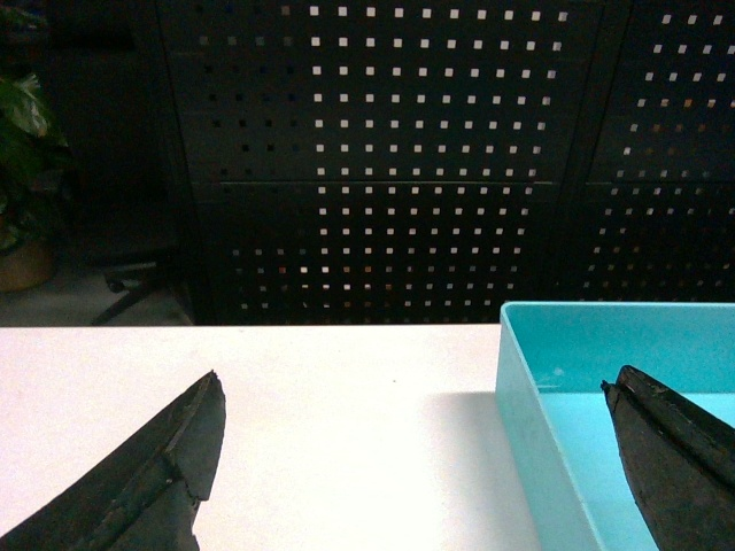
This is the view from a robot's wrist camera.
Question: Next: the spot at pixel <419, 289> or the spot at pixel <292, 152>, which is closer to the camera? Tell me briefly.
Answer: The spot at pixel <292, 152>, by the look of it.

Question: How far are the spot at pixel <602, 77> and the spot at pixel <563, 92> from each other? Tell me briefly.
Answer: ~5.8 cm

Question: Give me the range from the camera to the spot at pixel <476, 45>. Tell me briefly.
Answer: Around 64.4 cm.

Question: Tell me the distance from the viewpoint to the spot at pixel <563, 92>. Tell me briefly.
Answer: Approximately 68.6 cm.

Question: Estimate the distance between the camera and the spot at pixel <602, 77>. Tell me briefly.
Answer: It's about 67.8 cm away.

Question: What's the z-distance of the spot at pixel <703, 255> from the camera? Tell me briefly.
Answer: 86.5 cm, roughly.

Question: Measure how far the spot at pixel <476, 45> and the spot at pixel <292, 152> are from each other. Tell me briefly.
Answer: Best guess: 30.3 cm.

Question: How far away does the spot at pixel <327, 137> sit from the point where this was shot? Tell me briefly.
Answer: The spot at pixel <327, 137> sits about 69.8 cm away.

